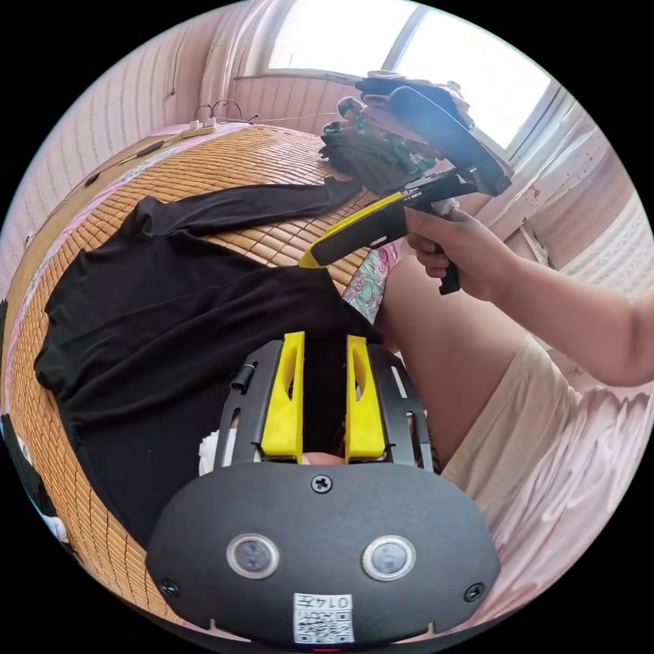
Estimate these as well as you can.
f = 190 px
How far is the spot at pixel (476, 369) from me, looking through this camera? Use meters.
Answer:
0.19
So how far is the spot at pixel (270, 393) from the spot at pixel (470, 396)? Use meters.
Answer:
0.23
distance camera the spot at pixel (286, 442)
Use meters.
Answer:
0.06
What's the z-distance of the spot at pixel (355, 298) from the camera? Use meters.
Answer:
0.29
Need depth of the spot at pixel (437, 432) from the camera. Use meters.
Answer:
0.23
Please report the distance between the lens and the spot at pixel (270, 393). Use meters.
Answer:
0.08
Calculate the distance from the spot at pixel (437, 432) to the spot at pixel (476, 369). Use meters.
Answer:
0.11
